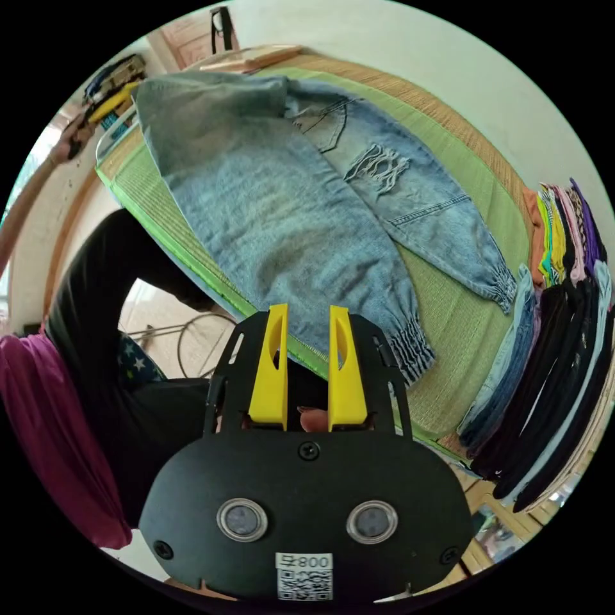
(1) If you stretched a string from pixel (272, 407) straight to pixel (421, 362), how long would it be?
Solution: 21.9 centimetres
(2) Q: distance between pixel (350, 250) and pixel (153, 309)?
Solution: 119.4 centimetres
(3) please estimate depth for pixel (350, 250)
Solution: 21.1 centimetres
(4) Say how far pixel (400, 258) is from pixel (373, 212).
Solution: 7.4 centimetres
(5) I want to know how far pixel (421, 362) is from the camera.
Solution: 20.6 centimetres
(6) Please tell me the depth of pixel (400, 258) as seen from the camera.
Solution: 21.2 centimetres
